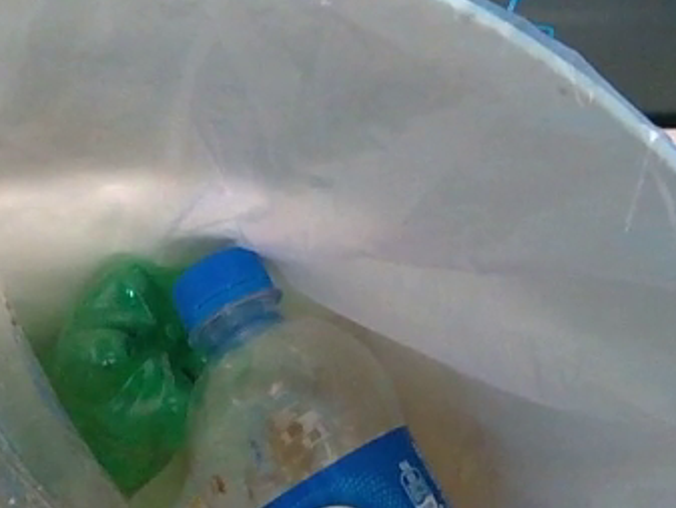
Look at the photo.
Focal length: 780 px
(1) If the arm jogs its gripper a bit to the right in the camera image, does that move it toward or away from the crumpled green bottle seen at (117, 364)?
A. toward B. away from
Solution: B
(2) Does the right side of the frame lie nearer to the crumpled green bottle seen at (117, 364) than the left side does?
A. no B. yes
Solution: A
